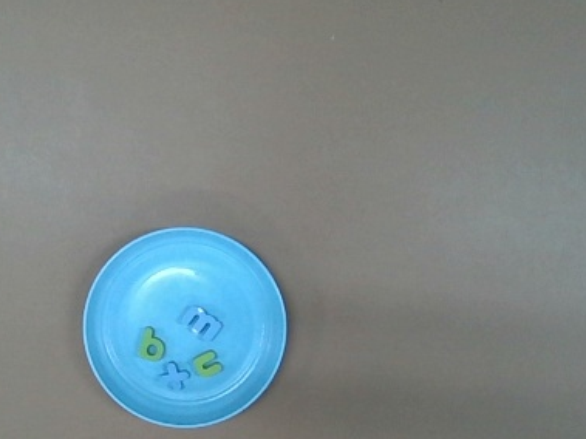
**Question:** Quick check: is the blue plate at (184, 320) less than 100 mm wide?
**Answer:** No.

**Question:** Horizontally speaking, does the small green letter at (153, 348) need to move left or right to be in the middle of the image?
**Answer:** right

